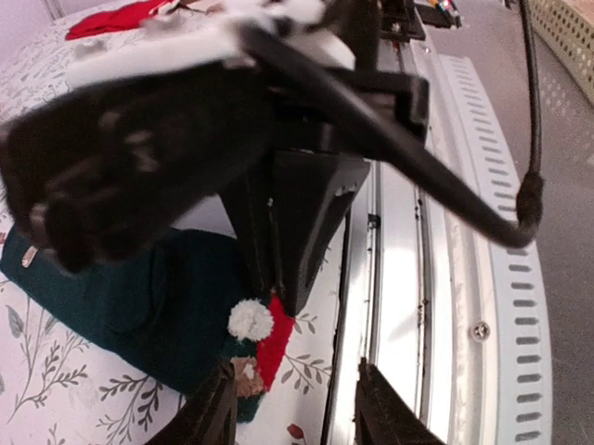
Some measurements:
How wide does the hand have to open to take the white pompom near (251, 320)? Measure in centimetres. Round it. roughly 2 centimetres
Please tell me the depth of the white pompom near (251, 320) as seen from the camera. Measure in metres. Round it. Somewhere near 0.13 metres.
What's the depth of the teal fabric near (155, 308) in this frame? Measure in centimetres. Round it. Its depth is about 15 centimetres.
